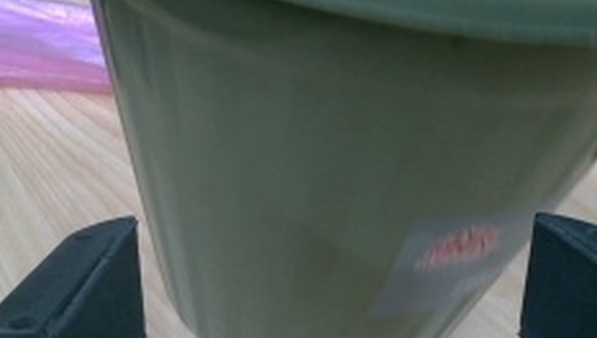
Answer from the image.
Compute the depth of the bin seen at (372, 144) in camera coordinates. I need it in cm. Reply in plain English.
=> Depth: 14.0 centimeters.
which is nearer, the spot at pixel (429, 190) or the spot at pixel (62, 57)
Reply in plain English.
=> The nearer one is the spot at pixel (429, 190).
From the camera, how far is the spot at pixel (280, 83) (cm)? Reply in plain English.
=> The depth is 13.3 centimeters.
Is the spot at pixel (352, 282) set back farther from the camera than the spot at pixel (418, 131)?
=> yes
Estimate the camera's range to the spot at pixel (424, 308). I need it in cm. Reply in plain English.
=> Roughly 19.8 centimeters.
